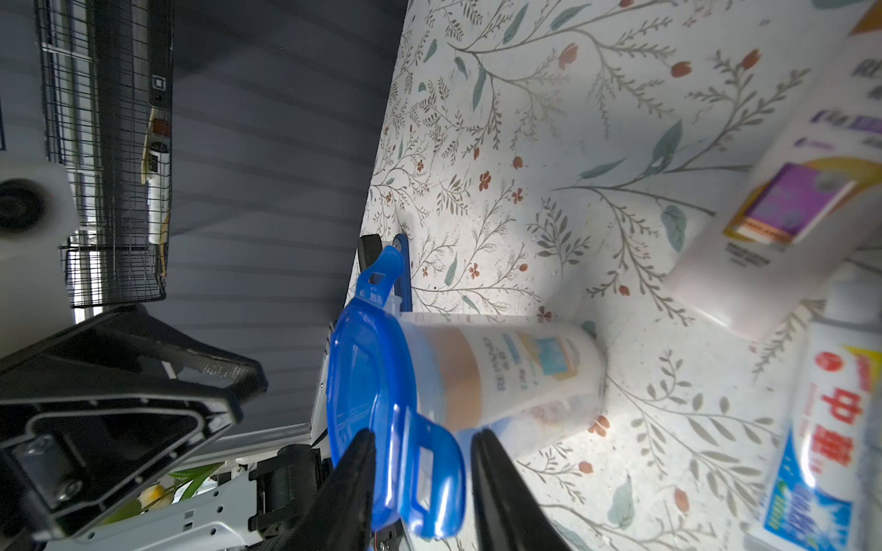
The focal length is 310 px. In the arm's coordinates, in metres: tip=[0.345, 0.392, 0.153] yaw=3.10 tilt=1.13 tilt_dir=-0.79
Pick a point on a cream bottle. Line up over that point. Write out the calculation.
Cream bottle: at (458, 373)
Going straight down, the gripper lands at: (429, 446)
Gap right in the picture ≈ -0.017 m (measured parallel to the ground, though from here the point appears right of the landing spot)
Gap up in the picture ≈ 0.017 m
Picture right, in the arm's axes = (cos(yaw), sin(yaw)) = (cos(3.10), sin(3.10)) = (-0.999, 0.042)
Picture up, in the arm's axes = (-sin(yaw), cos(yaw)) = (-0.042, -0.999)
Move = gap right * picture right + gap up * picture up = -0.017 * (-0.999, 0.042) + 0.017 * (-0.042, -0.999) = (0.016, -0.018) m
Goal = tip + move = (0.345, 0.392) + (0.016, -0.018) = (0.361, 0.374) m
Distance to move = sqrt(0.016^2 + (-0.018)^2) = 0.024 m
Lined up before the move (within 0.02 m)? 0.024 >= 0.02, so no
